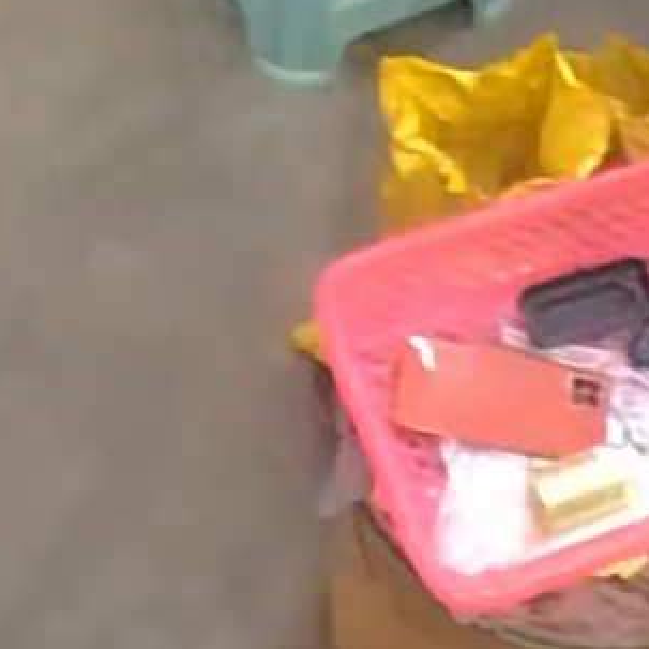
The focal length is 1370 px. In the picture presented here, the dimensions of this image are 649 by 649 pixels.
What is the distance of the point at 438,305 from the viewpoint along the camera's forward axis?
3.363 feet

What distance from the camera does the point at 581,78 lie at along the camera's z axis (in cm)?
125.9

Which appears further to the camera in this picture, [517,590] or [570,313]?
[570,313]

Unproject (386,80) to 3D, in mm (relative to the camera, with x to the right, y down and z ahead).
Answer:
(57, -225, 1254)

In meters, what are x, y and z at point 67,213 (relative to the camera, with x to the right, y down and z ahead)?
(-0.314, -0.136, 1.671)

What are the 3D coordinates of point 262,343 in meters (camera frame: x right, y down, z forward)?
(-0.072, 0.022, 1.593)

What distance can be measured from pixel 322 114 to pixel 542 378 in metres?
0.733

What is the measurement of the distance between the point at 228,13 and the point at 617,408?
2.964ft

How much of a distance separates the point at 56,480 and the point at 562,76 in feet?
2.351

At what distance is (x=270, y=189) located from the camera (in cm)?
166.8

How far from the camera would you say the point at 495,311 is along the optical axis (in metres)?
1.036

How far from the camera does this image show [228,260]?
1.652 meters

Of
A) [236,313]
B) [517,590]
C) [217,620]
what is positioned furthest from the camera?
[236,313]

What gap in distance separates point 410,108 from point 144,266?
20.09 inches

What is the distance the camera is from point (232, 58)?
171.1 cm

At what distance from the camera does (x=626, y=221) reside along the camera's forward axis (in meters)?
1.043

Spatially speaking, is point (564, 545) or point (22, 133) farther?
point (22, 133)

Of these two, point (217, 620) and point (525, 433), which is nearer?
point (525, 433)

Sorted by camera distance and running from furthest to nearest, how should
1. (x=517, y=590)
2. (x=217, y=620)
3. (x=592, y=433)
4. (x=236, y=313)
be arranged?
(x=236, y=313) → (x=217, y=620) → (x=592, y=433) → (x=517, y=590)

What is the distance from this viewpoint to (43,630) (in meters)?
1.452

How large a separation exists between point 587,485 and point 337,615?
0.500 meters

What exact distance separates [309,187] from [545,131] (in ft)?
1.446

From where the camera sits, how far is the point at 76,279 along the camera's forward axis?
165.6 cm
